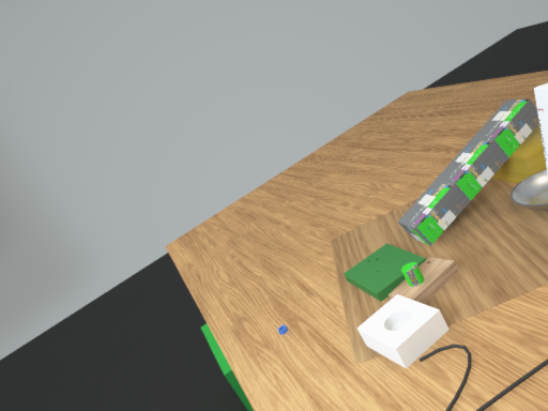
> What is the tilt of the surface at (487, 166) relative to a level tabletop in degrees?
90 degrees
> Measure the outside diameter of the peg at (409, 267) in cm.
2.1cm
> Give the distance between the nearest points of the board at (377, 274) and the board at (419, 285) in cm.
0.8cm
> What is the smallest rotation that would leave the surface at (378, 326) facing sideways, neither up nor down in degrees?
89 degrees
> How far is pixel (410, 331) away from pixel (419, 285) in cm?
10.3cm
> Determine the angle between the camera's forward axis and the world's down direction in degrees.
74 degrees
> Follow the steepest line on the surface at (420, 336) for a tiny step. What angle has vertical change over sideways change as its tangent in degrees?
89 degrees
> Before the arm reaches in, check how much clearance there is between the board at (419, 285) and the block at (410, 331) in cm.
0.5cm
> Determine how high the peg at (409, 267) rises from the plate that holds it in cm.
2.3cm
